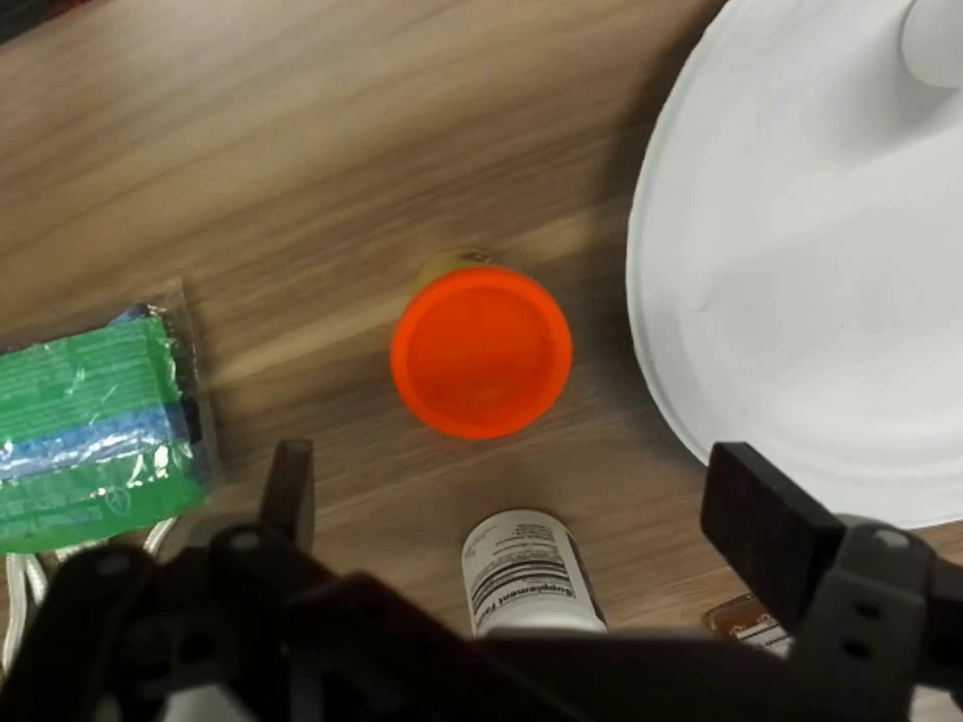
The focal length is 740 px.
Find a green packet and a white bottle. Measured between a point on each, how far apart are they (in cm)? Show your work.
Green packet: at (28, 440), depth ≈ 24.2 cm
White bottle: at (531, 571), depth ≈ 25.5 cm
Difference across the image ≈ 17.4 cm
Depth difference = 25.5 - 24.2 = 1.3 cm
Straight-line distance = sqrt(difference across the image^2 + depth difference^2) = sqrt(17.4^2 + 1.3^2) = 17.4 cm
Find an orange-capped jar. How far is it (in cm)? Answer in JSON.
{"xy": [479, 351], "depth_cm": 18.9}
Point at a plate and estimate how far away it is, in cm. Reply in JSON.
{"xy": [813, 332], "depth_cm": 25.9}
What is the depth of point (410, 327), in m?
0.18
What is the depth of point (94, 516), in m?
0.25
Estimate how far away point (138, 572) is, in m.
0.10
